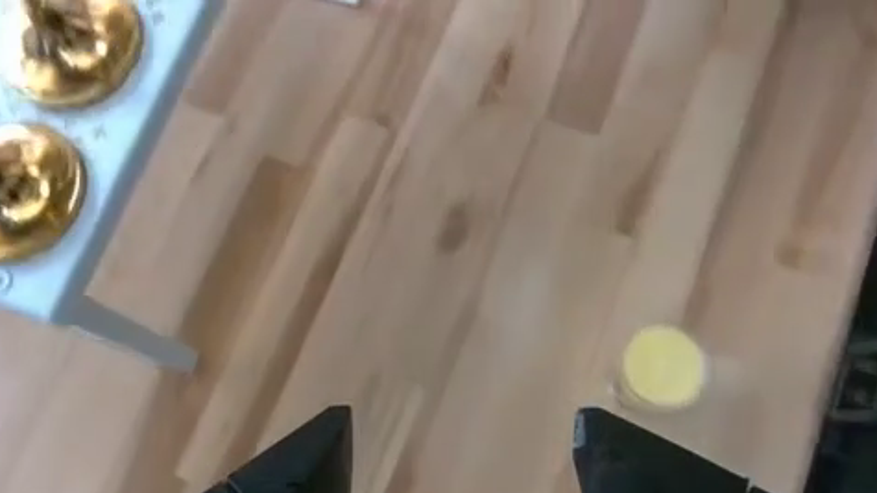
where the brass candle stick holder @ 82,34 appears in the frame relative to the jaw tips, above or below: above
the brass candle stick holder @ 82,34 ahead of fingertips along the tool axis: 8.1in
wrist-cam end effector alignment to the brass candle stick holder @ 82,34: 6.3in left and 3.7in up
